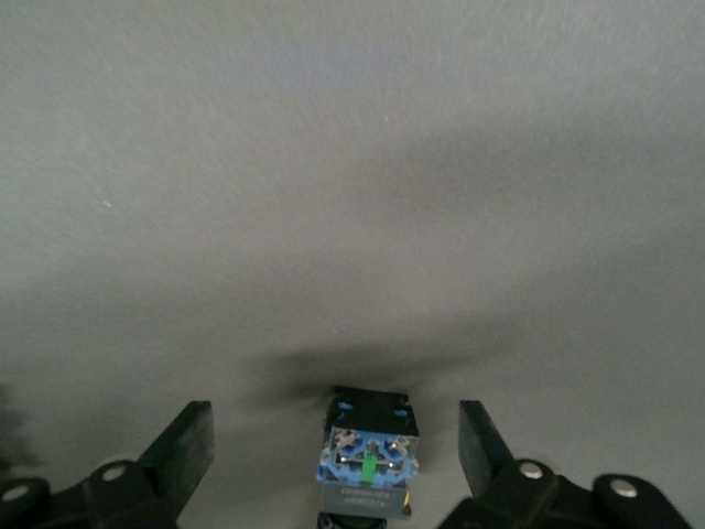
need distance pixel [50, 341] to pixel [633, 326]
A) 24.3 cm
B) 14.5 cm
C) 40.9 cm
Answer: A) 24.3 cm
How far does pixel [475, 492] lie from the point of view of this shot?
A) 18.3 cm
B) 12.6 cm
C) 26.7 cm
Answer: B) 12.6 cm
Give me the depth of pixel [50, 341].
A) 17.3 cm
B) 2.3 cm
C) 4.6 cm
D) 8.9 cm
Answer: A) 17.3 cm
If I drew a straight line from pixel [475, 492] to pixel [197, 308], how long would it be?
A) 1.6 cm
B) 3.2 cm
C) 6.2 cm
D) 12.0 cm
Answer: D) 12.0 cm
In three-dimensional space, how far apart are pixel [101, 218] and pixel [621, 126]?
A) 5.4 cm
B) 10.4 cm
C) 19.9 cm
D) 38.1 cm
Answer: C) 19.9 cm
